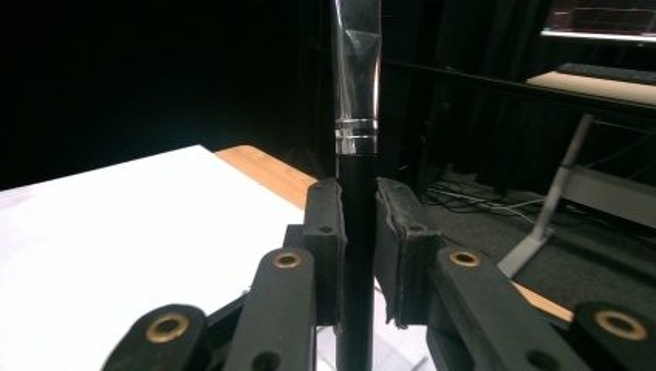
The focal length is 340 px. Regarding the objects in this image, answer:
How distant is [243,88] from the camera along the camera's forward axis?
1.26m

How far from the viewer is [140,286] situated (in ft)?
1.04

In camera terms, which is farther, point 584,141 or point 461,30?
point 461,30

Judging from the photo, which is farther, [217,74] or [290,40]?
[290,40]

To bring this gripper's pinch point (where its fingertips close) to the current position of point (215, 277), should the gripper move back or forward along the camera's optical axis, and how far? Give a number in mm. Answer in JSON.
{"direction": "forward", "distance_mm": 219}

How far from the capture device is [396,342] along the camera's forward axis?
27.4 cm

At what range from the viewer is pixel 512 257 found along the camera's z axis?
4.560 ft

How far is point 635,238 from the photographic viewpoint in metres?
1.58

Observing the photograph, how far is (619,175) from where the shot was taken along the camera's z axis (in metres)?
1.40

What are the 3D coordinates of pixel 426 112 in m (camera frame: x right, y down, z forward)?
(0.427, -0.317, 1.452)

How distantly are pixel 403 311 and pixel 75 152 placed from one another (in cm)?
102.4

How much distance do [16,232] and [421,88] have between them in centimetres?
140.9

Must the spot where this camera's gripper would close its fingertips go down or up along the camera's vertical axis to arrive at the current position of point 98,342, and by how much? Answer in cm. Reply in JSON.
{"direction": "down", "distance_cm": 11.8}

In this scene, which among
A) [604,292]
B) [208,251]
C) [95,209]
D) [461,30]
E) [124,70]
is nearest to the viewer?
[208,251]

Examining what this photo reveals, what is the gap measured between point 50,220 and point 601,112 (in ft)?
3.46

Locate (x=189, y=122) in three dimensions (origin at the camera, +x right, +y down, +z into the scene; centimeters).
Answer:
(-45.4, -20.6, 110.6)

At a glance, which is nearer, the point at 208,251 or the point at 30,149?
the point at 208,251

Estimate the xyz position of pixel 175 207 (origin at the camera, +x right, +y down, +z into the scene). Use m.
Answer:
(-0.197, 0.030, 0.436)

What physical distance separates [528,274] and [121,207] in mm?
1444

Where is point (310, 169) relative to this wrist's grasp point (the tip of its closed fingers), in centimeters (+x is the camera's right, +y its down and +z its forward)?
(-9.1, -8.3, 150.0)

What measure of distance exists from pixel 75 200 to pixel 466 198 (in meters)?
1.77

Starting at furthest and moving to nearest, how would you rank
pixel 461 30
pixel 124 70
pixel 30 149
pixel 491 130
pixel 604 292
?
pixel 491 130
pixel 461 30
pixel 604 292
pixel 124 70
pixel 30 149

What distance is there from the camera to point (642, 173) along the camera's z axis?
4.426ft

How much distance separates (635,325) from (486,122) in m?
2.01

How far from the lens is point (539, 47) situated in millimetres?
1548

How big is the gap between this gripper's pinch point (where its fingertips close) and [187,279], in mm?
272

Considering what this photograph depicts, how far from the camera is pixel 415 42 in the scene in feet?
4.30
